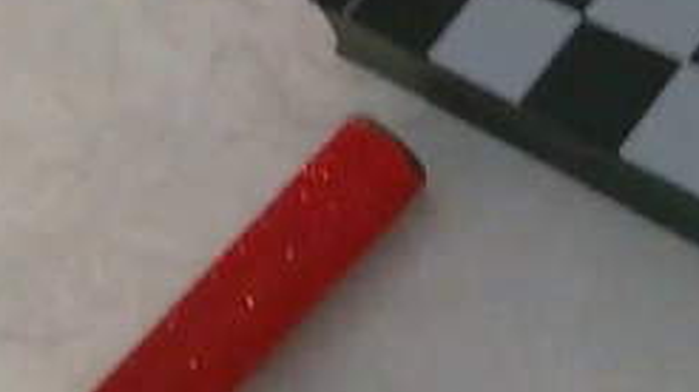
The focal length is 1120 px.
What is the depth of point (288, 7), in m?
0.494
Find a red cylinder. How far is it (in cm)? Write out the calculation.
Position in the image: (220, 330)
Edges: (183, 297), (258, 367)
Apparent size = sqrt((258 - 183)**2 + (367 - 297)**2) = 103 px
True size ~ 3.7 cm
Distance from the camera = focal length * true size / apparent size = 1120 * 3.7 / 103 = 40.2 cm
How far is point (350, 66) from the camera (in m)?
0.468
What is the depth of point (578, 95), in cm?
37.9
